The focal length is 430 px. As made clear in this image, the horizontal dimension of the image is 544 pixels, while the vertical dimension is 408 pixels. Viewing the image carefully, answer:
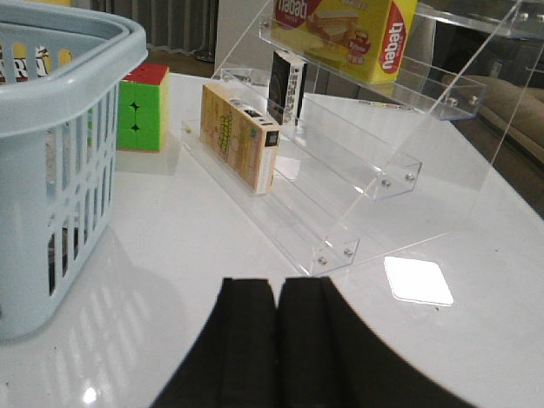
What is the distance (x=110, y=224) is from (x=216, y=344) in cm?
36.4

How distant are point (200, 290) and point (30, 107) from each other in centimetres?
21.1

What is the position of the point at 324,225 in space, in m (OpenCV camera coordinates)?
(0.057, 0.024, 0.471)

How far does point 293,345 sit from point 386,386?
0.022 m

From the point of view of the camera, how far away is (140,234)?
1.353ft

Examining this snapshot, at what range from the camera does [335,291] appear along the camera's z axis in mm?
105

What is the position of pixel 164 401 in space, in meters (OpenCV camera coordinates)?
(-0.017, 0.031, 0.070)

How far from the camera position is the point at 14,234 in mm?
240

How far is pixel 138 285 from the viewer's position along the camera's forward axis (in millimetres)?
355

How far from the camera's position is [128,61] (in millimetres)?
287

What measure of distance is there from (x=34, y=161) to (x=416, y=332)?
302 mm

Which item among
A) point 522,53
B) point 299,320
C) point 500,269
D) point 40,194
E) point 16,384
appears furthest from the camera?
point 500,269

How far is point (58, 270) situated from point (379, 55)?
1.125 ft

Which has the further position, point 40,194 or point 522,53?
point 522,53

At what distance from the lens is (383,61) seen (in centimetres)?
43.1

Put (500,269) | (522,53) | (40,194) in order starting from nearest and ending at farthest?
(40,194) < (522,53) < (500,269)

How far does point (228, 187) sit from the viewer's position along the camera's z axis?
0.505 meters

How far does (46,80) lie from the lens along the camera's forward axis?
20.1 centimetres

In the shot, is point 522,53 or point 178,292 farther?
point 522,53

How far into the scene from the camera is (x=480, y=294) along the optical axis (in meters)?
0.409

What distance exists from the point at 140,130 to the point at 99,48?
277 millimetres

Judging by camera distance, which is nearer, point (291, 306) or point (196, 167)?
point (291, 306)

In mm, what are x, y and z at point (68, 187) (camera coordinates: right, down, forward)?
(-132, -11, 279)
